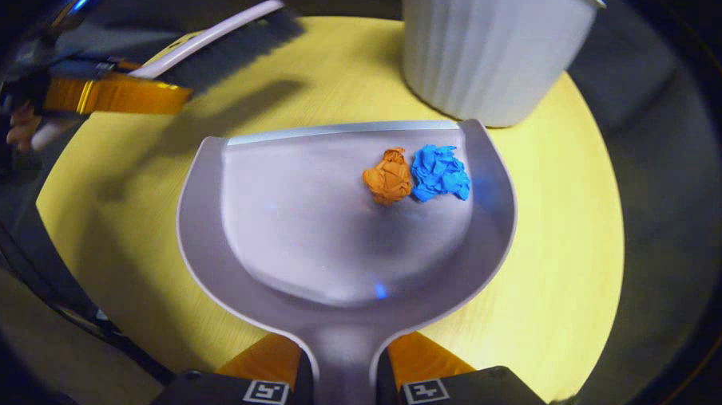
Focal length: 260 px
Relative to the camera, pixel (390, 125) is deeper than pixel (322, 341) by 73 millimetres.
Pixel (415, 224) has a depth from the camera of 167 millimetres.
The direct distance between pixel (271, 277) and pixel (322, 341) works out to 68 millimetres.
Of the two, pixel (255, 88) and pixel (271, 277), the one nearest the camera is pixel (271, 277).
